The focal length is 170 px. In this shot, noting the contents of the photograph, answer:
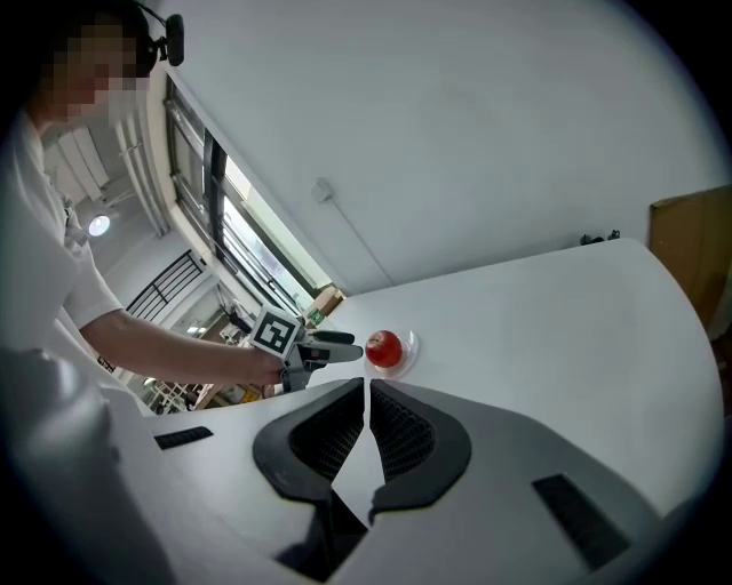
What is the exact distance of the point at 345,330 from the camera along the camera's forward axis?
2.178 feet

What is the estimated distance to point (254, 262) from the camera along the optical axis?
2.187 meters

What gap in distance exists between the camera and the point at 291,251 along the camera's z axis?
1.663m

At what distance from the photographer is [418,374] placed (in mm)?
315

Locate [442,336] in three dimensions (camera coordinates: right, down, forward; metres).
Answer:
(0.158, 0.095, 0.347)

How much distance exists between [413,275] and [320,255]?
511 millimetres

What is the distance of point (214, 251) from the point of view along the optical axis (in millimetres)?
2991

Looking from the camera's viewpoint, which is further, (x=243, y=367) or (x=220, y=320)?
(x=220, y=320)

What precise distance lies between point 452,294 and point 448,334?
13.1 cm

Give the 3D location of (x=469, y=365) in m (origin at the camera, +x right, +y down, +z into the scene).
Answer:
(0.174, 0.125, 0.259)

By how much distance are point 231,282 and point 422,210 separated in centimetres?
427.4

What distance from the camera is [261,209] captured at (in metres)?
1.438

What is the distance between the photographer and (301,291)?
79.24 inches

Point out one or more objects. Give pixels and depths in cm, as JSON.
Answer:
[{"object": "apple", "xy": [384, 349], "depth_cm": 34.6}]

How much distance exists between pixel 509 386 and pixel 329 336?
33.9 cm

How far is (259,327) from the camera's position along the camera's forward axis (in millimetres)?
234

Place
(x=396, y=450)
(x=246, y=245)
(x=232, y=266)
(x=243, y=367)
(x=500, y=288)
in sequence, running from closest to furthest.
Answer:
(x=396, y=450) < (x=243, y=367) < (x=500, y=288) < (x=246, y=245) < (x=232, y=266)

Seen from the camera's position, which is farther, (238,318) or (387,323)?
(238,318)
